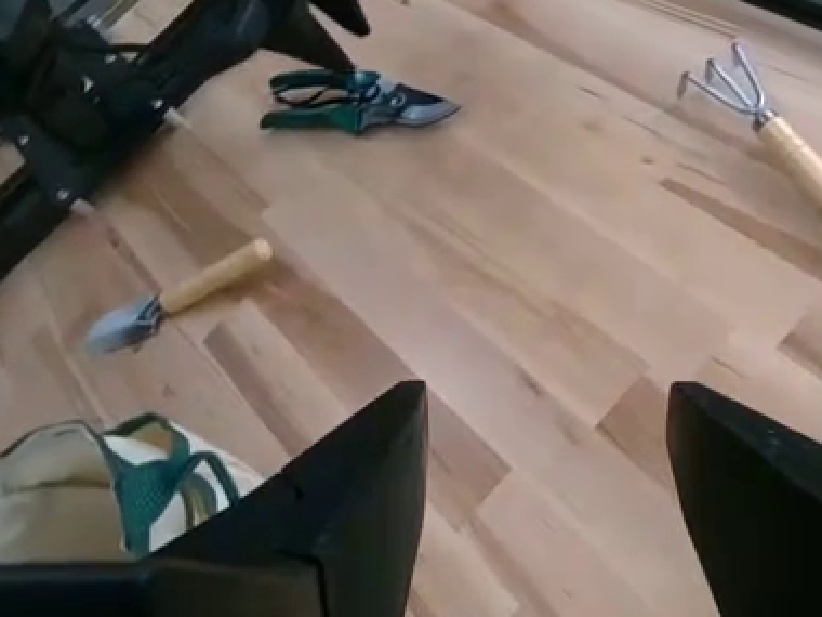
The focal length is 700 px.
Looking at the image, is the bag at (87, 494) situated on the gripper's left or right?
left
how far forward along the gripper's axis is the bag relative to the finger tips
19.1 cm
